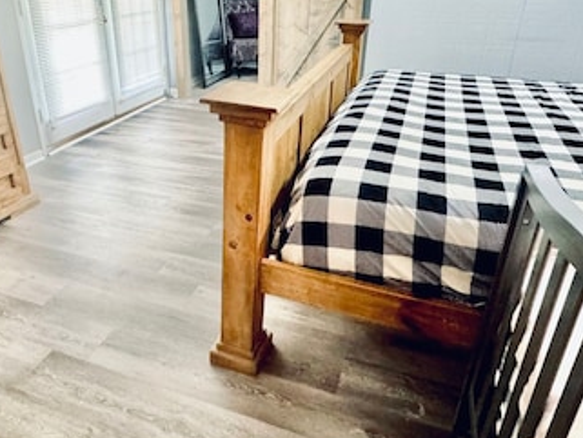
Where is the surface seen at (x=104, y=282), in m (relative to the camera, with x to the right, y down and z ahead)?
(-0.85, 0.28, 2.00)

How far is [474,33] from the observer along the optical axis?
330 centimetres

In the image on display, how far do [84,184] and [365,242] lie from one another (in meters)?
2.22

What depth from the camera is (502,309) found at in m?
1.18

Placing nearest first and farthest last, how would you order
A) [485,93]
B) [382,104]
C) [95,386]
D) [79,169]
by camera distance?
[95,386] → [382,104] → [485,93] → [79,169]

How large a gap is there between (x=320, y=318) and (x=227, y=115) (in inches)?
39.5

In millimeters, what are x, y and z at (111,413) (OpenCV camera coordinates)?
(-579, 608, 1446)

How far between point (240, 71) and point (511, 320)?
545cm

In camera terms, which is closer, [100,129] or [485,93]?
[485,93]

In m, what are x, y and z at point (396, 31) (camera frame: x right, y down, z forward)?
(0.74, -1.39, 3.43)

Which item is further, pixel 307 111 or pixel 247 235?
pixel 307 111

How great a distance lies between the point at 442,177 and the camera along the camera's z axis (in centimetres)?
137

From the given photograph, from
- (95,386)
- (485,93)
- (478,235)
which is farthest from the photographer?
(485,93)

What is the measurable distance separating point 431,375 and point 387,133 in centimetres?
85

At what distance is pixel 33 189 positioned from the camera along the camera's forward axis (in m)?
2.75

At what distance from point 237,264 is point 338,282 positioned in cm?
32

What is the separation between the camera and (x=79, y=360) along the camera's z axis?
1.61 meters

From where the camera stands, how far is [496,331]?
1209mm

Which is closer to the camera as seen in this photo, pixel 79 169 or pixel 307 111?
pixel 307 111

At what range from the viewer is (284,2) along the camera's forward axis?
4.06 meters

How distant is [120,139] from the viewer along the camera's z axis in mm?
3637

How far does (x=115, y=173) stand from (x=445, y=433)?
2471mm

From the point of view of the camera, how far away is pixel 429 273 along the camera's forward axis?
4.31ft
